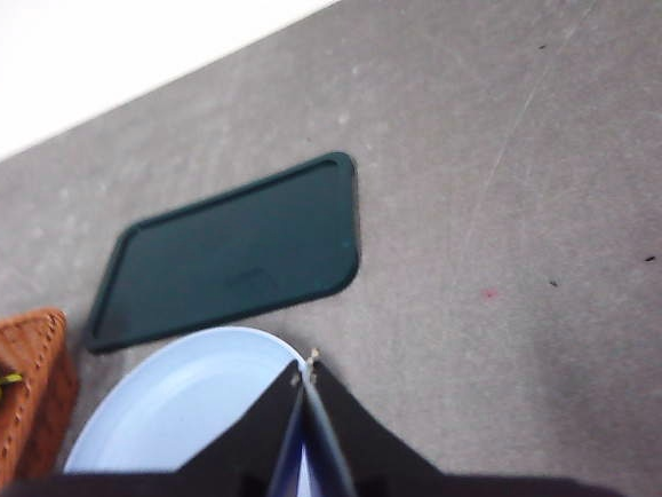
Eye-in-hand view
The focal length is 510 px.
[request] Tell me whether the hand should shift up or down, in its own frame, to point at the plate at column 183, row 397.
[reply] Down
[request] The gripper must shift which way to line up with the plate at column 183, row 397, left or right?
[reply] Left
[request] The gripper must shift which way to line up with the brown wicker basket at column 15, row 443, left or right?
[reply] Left
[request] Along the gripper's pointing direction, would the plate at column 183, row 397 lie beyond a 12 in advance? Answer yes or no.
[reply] No
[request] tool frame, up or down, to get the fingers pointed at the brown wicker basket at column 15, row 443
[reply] Down
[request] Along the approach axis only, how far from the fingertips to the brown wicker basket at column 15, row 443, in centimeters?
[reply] 18 cm
